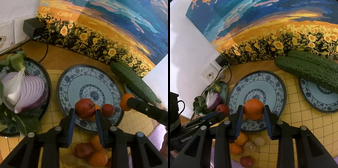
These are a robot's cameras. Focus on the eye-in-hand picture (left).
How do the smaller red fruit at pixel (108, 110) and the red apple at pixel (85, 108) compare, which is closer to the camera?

The red apple

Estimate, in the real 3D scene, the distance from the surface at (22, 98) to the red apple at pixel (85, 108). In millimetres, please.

89 mm

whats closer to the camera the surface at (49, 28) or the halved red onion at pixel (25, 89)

The halved red onion at pixel (25, 89)

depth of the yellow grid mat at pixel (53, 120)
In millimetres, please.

152 mm

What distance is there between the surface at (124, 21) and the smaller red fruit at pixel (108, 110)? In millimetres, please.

250 mm

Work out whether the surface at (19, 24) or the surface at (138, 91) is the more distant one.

The surface at (138, 91)

